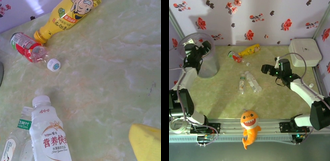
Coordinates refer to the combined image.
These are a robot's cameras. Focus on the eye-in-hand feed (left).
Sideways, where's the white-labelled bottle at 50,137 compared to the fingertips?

left 2.0 centimeters

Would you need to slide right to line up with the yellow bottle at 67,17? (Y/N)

Y

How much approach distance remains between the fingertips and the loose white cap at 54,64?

23.7 centimeters

